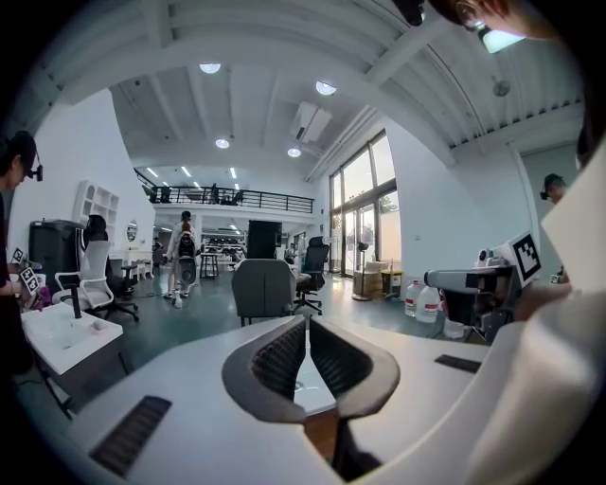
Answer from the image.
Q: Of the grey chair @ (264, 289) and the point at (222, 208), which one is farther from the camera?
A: the point at (222, 208)
